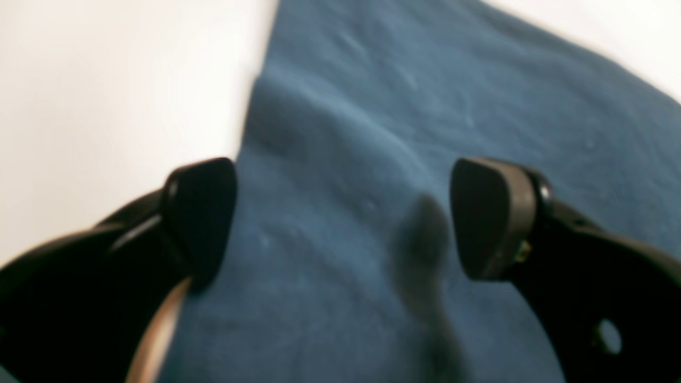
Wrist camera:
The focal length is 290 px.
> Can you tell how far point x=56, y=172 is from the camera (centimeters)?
I'd say 12.1 cm.
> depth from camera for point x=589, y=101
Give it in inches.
7.8 in, roughly.
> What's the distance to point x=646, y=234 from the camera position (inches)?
It's roughly 6.9 in from the lens.
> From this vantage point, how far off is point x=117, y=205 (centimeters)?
Approximately 12.2 cm.
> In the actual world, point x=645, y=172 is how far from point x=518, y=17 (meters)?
Roughly 0.135 m.
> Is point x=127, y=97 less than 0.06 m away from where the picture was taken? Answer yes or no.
no
